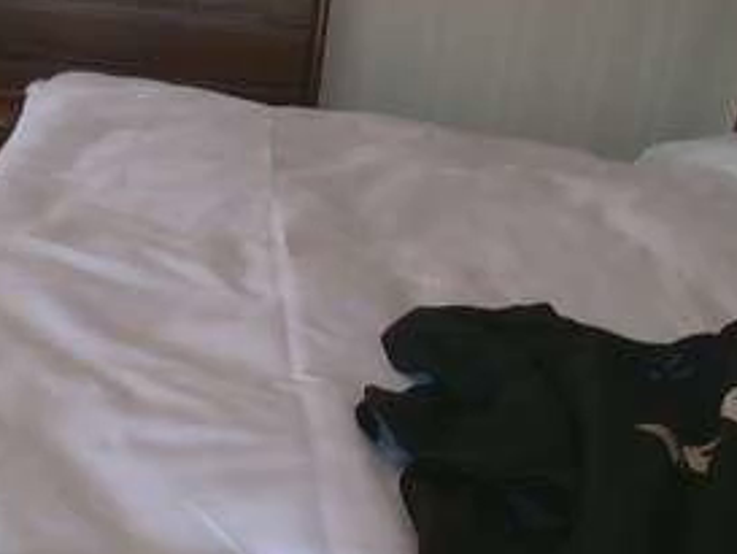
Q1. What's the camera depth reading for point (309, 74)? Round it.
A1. Depth: 3.3 metres.

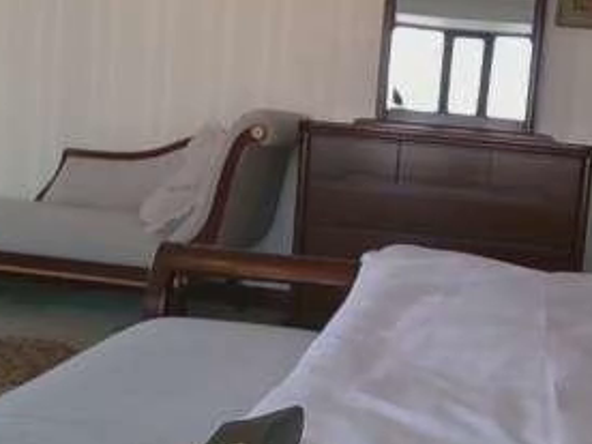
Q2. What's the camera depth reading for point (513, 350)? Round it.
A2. Depth: 1.0 metres.

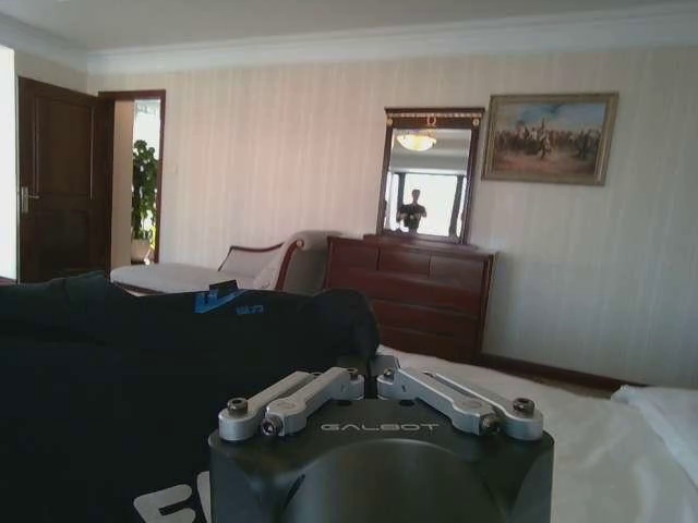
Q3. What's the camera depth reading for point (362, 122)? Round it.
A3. Depth: 3.5 metres.

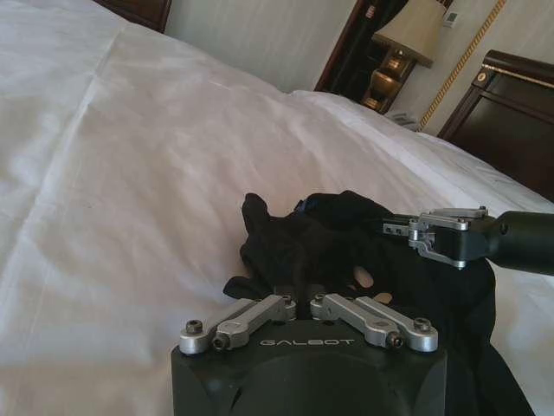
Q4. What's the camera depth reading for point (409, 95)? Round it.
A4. Depth: 2.4 metres.

